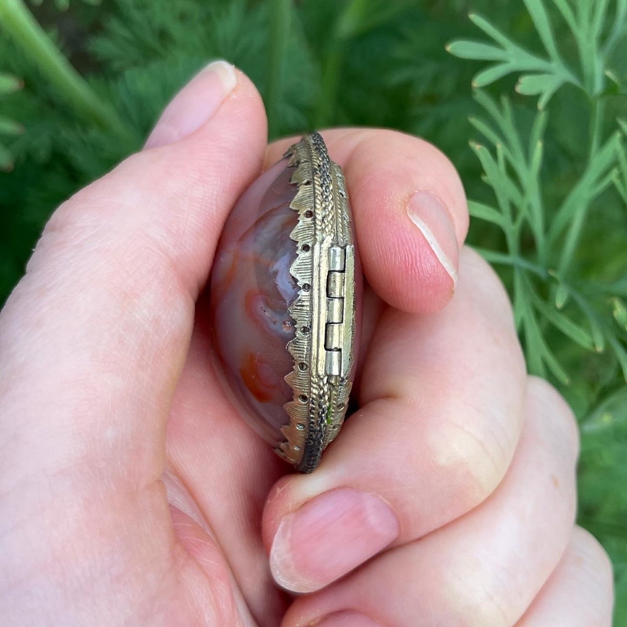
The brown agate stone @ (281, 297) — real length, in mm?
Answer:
42 millimetres
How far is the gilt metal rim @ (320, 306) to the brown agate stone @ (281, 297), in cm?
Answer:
0.5 centimetres
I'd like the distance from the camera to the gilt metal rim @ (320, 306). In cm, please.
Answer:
12.1 centimetres
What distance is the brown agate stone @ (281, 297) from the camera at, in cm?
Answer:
12.2 centimetres
